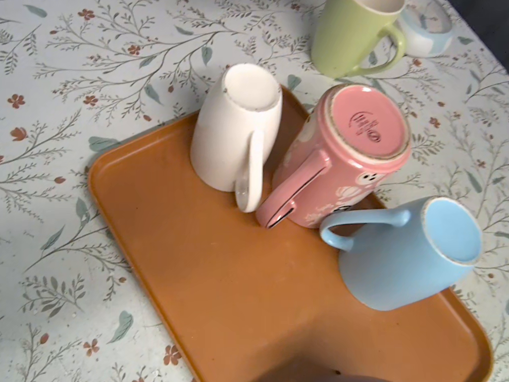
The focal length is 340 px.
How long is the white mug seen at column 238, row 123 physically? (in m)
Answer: Best guess, 0.117 meters.
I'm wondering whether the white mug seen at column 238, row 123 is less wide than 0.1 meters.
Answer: yes
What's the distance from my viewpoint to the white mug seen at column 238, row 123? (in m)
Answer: I'd estimate 0.286 meters.
